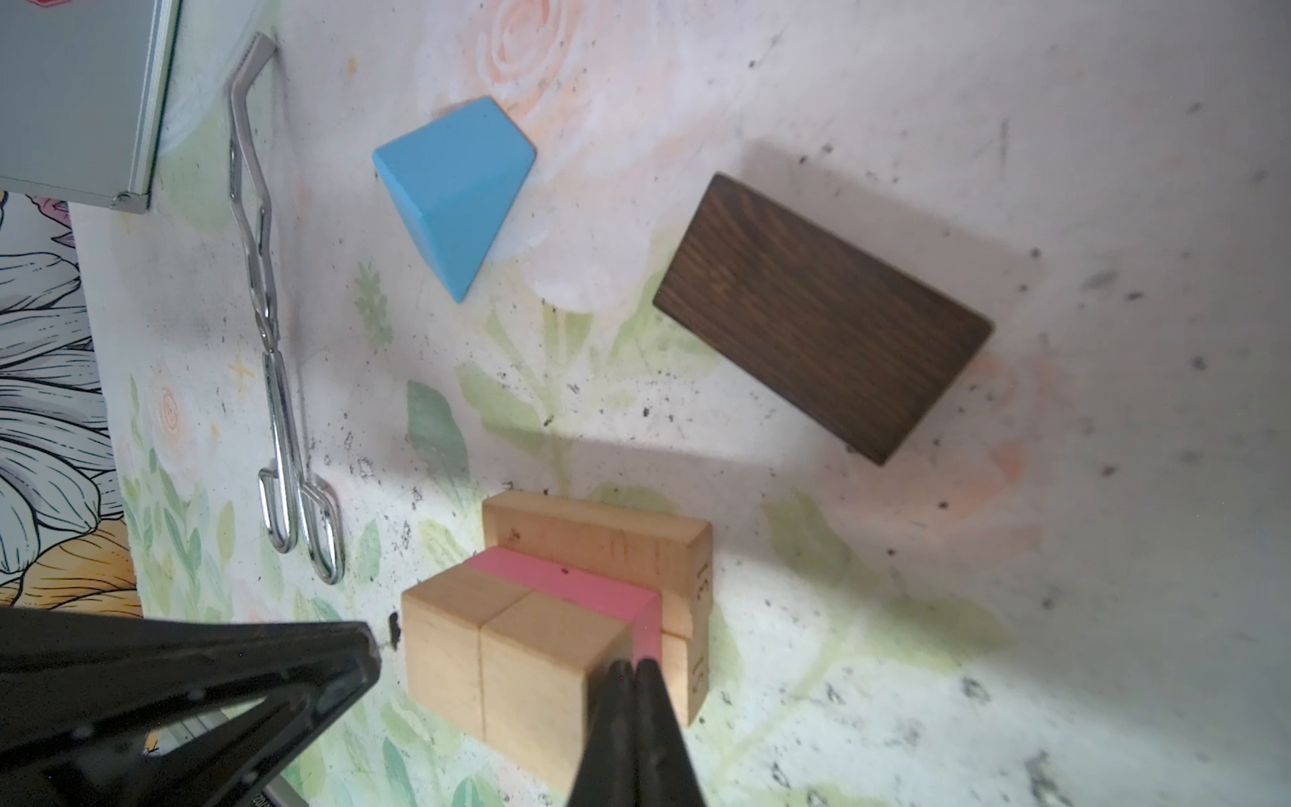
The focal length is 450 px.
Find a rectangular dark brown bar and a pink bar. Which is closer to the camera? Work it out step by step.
Rectangular dark brown bar: pixel (827, 323), depth ≈ 8.9 cm
Pink bar: pixel (629, 603), depth ≈ 11.1 cm
Depths: 8.9 < 11.1
Closer: rectangular dark brown bar
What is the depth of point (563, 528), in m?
0.132
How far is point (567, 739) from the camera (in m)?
0.092
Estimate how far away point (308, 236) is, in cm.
20.4
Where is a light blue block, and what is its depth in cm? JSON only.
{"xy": [454, 169], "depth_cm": 12.9}
